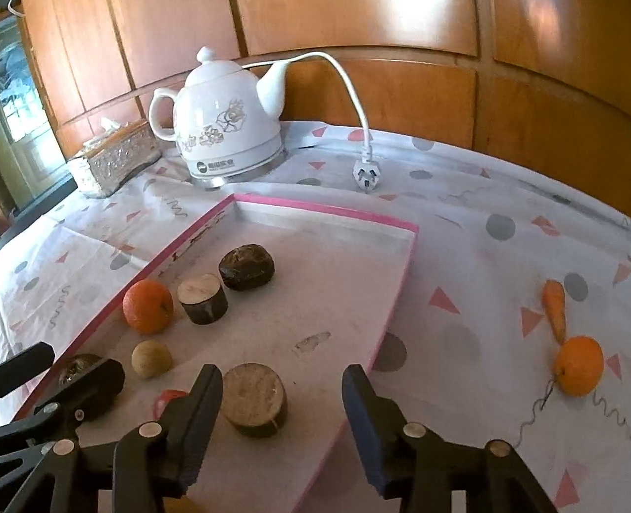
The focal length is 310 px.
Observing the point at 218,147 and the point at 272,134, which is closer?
the point at 218,147

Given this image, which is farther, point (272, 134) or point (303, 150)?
point (303, 150)

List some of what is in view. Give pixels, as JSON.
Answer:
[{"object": "small carrot", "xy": [556, 311]}]

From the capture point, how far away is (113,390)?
0.502 ft

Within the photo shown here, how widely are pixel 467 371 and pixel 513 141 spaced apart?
13.34 inches

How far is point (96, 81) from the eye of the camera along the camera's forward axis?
633 mm

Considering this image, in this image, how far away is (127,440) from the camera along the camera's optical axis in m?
0.059

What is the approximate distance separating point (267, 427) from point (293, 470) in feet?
0.094

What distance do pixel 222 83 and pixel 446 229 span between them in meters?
0.314

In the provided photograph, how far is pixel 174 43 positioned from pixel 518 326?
72.0 cm

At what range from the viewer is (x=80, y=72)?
628 millimetres

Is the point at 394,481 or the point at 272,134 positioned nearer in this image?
the point at 394,481

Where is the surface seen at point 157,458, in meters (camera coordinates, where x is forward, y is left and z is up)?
(0.059, 0.040, -0.052)

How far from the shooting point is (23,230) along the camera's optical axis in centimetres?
48.7

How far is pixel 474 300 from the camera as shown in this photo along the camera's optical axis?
0.211 metres

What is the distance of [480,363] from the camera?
17.2cm

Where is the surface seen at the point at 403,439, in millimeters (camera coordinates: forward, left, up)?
(70, -25, -49)

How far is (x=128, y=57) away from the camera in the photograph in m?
0.536
